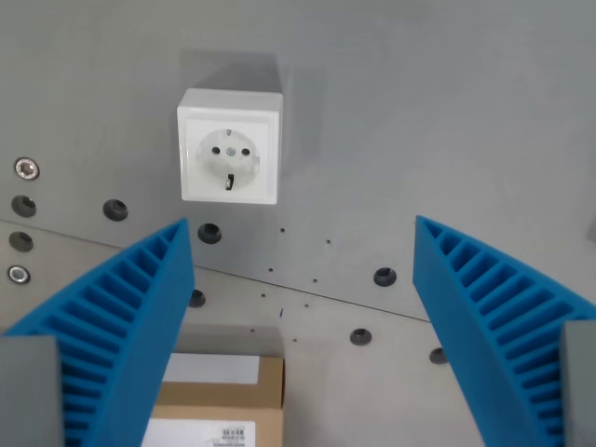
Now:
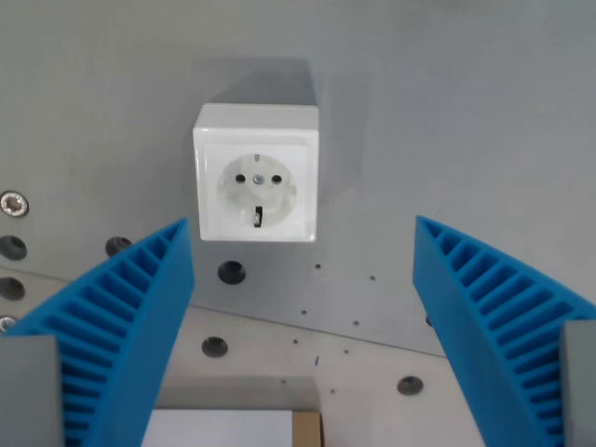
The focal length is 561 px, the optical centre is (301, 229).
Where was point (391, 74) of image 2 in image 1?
[343, 69]
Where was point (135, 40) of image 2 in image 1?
[132, 34]
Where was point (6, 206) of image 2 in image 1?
[20, 170]
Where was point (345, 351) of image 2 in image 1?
[306, 305]
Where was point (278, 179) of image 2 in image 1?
[247, 152]
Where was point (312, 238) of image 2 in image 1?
[274, 202]
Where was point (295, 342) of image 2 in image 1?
[263, 296]
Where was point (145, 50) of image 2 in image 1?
[140, 43]
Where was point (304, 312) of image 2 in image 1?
[270, 270]
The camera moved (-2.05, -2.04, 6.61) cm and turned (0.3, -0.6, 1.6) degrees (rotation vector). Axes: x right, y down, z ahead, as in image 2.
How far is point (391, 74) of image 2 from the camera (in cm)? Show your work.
Same point in image 1: (343, 69)
Lens distortion: small
Corrected for the turn = (343, 69) rotated by (-0.3, 0.6, -1.6) degrees = (344, 71)
Parallax in x = 344 - 391 = -47 px
Pixels from centre = 344 - 301 = 43 px
Depth = (focal length * move right - pixels from centre * move ahead) / parallax = (561 * (-2.05) - 43 * 6.61) / (-47) = (-1150.05 - 284.23) / (-47) = -1434.28 / (-47) = 30.5 cm
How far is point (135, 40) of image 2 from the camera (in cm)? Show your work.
Same point in image 1: (132, 34)
Lens distortion: small
Corrected for the turn = (132, 34) rotated by (-0.3, 0.6, -1.6) degrees = (133, 43)
Parallax in y = 43 - 40 = 3 px, too small to triangulate
Depth ~ 29.6 cm
